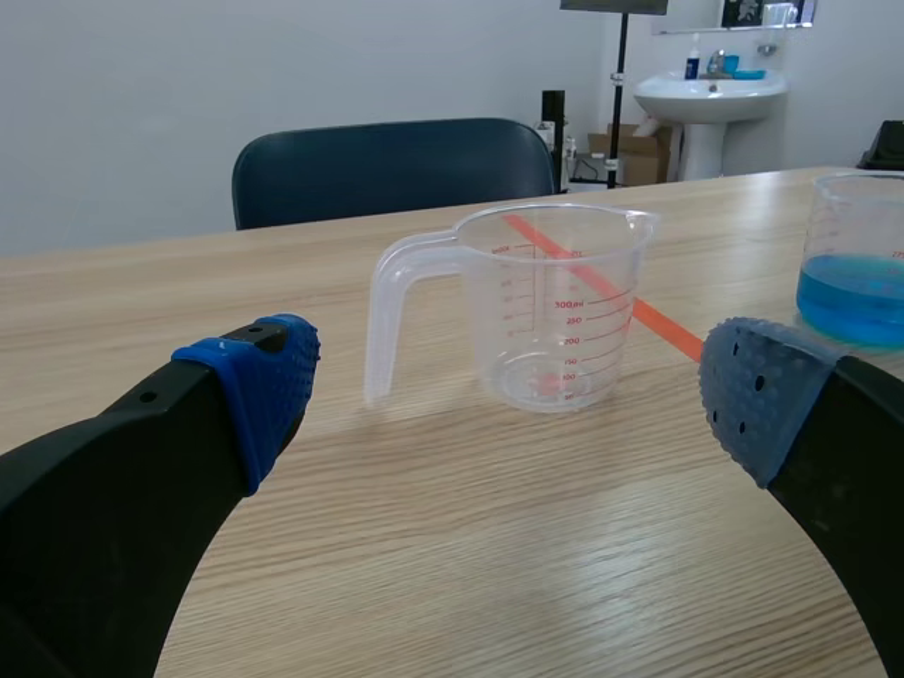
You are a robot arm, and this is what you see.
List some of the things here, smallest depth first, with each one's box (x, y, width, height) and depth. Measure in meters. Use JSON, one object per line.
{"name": "clear plastic measuring cup", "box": [364, 205, 294, 207], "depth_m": 0.229}
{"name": "cup with blue liquid", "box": [797, 172, 107, 175], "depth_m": 0.314}
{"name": "red tape strip", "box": [504, 215, 199, 148], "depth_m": 0.355}
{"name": "dark blue chair", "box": [233, 119, 321, 111], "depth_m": 0.717}
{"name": "black stand", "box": [541, 90, 24, 105], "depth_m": 1.808}
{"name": "black stand", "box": [606, 13, 23, 176], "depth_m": 1.824}
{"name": "white pedestal sink", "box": [634, 72, 154, 109], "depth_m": 2.106}
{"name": "metal faucet", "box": [701, 49, 32, 32], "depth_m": 2.233}
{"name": "soap bottle", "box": [685, 32, 16, 49], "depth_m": 2.233}
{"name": "cardboard box", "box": [589, 124, 83, 62], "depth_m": 2.428}

